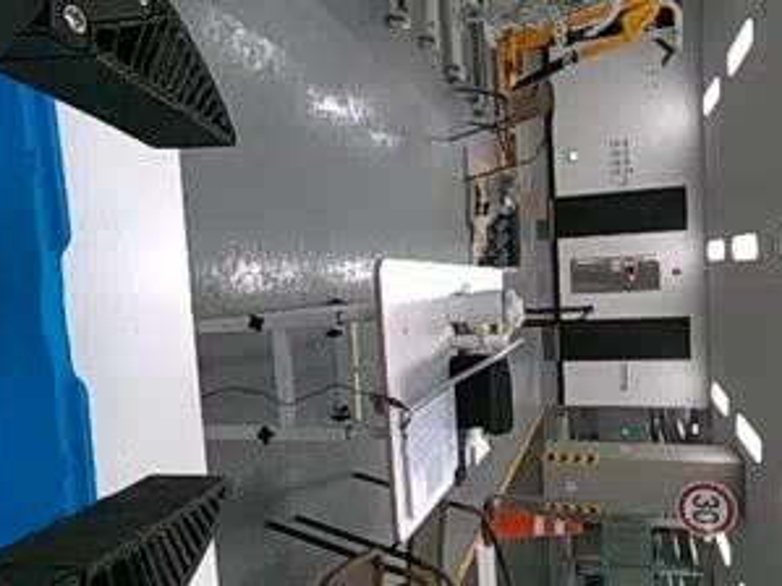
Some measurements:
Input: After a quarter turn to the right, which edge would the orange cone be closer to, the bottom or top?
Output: bottom
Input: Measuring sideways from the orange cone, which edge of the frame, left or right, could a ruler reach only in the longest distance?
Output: left
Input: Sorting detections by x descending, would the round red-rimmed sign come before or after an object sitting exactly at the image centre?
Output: before
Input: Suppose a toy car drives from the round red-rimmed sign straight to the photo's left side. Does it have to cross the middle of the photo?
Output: yes
